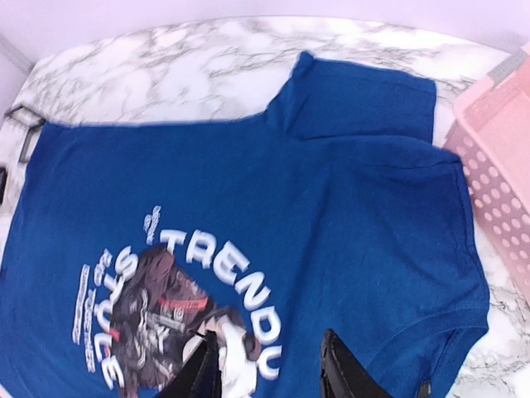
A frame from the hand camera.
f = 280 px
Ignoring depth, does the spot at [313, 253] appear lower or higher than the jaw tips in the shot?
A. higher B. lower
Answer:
A
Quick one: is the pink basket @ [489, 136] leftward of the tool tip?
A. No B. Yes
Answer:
A
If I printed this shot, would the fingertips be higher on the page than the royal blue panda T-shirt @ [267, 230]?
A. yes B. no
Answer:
B
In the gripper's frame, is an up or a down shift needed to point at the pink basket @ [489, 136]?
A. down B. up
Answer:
B
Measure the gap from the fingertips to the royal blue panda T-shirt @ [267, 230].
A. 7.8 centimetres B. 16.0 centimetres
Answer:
B
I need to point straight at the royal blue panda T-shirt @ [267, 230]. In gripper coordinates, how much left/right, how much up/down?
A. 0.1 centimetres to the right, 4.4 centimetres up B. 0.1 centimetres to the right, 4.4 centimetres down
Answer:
B
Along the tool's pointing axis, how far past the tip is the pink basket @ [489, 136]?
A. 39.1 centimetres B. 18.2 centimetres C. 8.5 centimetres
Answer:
B
